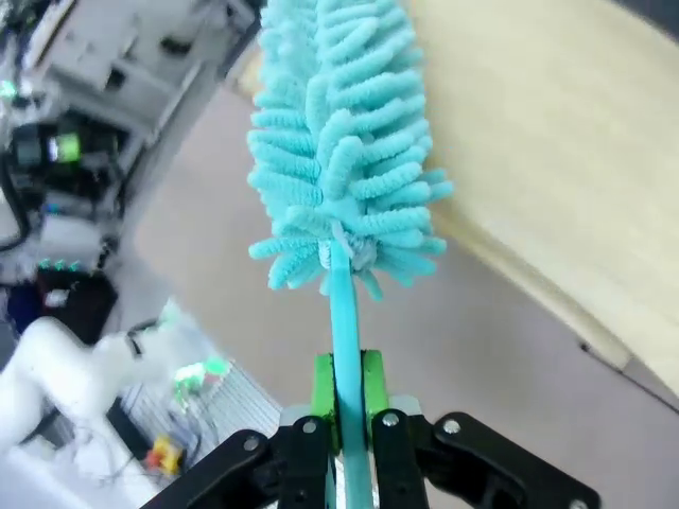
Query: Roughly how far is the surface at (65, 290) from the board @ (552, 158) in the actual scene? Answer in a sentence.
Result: The distance is about 7.5 ft.
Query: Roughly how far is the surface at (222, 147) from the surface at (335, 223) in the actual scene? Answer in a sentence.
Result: The distance is about 2.1 ft.
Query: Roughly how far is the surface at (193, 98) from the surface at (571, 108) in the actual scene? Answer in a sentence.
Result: The distance is about 7.8 ft.
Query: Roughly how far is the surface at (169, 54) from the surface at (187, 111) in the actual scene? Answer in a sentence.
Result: The distance is about 1.8 ft.
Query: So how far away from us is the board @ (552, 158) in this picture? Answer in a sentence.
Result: It's roughly 0.6 ft from the lens.
